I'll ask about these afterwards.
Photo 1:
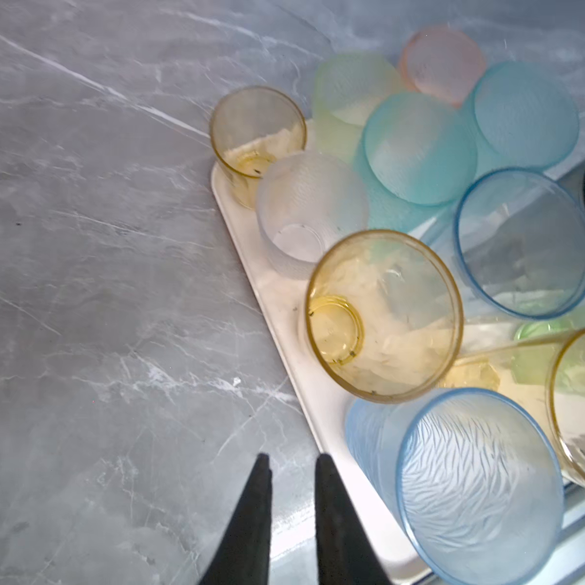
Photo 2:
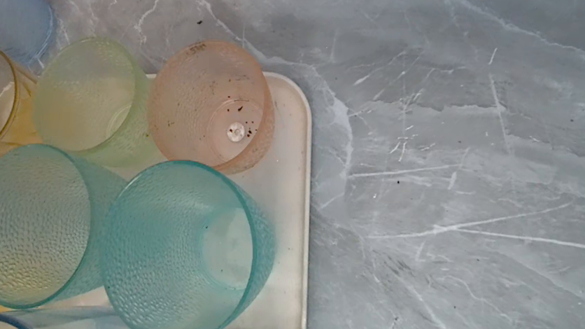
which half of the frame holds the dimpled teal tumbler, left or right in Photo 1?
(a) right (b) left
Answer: (a)
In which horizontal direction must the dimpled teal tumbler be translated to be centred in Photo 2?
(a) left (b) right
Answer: (b)
